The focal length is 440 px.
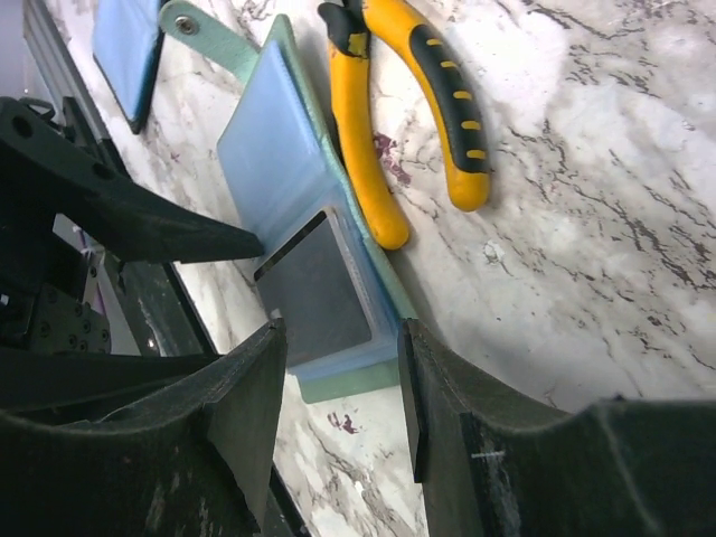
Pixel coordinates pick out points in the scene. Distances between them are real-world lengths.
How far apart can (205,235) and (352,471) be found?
14.0 cm

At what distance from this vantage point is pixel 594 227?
0.401 feet

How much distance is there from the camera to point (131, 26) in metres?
0.305

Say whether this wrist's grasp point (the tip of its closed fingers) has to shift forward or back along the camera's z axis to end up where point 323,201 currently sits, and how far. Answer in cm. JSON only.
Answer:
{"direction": "forward", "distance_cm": 2.6}

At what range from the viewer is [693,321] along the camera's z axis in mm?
110

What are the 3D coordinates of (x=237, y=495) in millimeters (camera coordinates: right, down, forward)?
(-26, 47, 92)

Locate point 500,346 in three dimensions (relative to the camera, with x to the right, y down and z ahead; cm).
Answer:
(4.8, 2.6, 15.0)

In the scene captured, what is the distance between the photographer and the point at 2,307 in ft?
0.548

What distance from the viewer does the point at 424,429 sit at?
10.6cm

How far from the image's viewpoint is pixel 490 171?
0.142 m

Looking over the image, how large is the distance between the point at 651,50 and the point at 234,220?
219 millimetres

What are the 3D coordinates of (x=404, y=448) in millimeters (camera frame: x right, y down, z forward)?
(19, 78, 194)

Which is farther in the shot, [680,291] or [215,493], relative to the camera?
[680,291]

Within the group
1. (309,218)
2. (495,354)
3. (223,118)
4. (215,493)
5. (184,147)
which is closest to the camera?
(215,493)

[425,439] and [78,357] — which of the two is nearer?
[425,439]

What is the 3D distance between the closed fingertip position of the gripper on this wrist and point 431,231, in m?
0.049

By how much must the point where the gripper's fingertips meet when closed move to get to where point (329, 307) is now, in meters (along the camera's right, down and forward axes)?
(-0.007, -0.005, 0.032)

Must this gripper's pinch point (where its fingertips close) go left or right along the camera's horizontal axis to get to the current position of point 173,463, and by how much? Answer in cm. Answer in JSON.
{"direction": "left", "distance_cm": 2.1}

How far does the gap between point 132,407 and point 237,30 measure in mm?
213

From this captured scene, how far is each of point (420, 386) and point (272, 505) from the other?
239mm

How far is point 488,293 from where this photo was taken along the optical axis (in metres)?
0.150

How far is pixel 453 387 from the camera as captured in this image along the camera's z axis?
0.087 m

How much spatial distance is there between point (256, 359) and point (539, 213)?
0.303ft

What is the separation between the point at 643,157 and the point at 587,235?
2.4 centimetres

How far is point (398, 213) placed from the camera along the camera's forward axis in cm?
16.6

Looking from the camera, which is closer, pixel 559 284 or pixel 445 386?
pixel 445 386

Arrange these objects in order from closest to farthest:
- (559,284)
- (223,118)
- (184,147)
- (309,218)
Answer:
(559,284)
(309,218)
(223,118)
(184,147)
